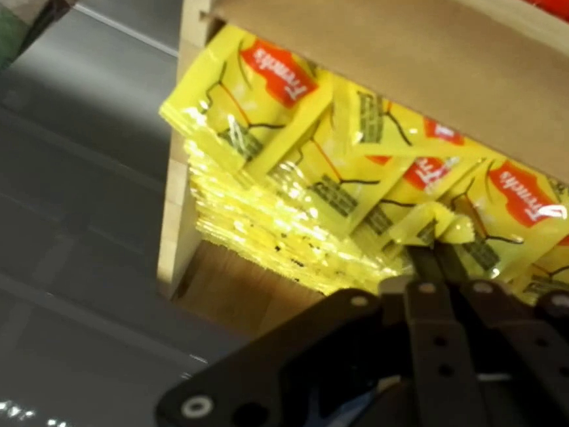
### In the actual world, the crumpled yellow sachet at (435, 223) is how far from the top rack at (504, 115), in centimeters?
4.0 centimeters

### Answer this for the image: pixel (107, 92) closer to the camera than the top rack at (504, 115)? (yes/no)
No

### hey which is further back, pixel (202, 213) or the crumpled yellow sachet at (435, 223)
Pixel (202, 213)

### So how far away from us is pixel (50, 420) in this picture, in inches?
13.9 inches

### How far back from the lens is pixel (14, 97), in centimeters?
39.0 centimeters

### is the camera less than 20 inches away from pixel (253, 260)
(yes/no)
Yes

